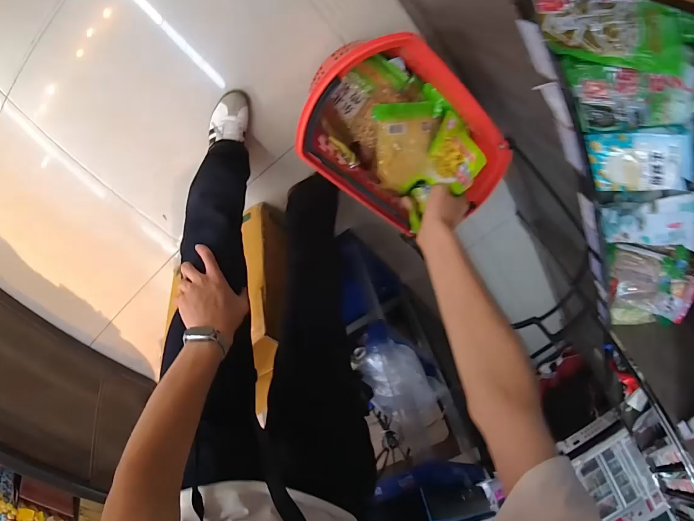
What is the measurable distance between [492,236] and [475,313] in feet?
3.70

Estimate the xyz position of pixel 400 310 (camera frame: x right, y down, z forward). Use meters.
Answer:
(0.202, 0.191, 1.424)

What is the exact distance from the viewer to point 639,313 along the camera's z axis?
0.84 m

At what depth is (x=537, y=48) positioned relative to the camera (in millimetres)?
390

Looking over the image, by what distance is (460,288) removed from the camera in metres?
0.45

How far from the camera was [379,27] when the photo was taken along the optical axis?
2.716 feet

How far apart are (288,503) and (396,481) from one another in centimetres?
41.9

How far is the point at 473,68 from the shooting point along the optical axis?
761 mm

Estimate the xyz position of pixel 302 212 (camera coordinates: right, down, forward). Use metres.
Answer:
(-0.124, -0.131, 1.025)

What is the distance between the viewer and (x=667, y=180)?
45.6 centimetres

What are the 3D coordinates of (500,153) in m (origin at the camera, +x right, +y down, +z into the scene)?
(0.348, -0.240, 0.781)

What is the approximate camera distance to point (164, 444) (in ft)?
0.98

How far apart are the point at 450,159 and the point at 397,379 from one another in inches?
22.49

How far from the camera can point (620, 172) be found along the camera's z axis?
0.49 m

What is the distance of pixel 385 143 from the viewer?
0.79 meters

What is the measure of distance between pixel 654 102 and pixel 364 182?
61.1 cm
